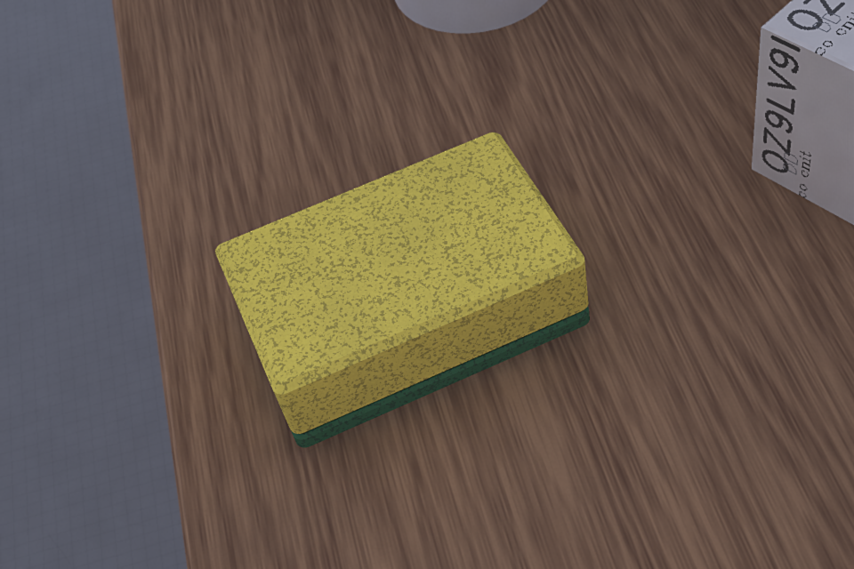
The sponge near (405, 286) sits 33.0 centimeters from the camera.
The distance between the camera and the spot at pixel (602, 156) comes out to 38.8 centimeters.
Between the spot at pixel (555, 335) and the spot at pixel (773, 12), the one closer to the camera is the spot at pixel (555, 335).
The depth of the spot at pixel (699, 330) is 34.3 centimeters.
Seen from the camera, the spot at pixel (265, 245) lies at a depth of 34.7 centimeters.
